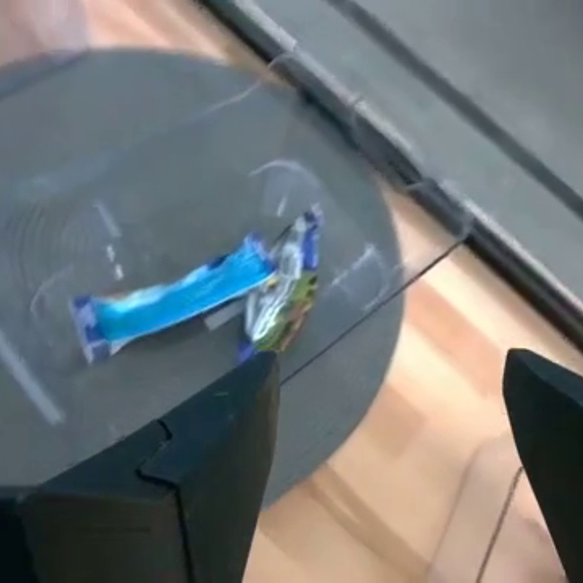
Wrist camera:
### Is the right half of the image free of the blue bar at [170, 300]?
yes

### If you subtract the horizontal image position of the greenish wrapper at [280, 316] from that of the blue bar at [170, 300], measured from the left edge, is the result positive?
no

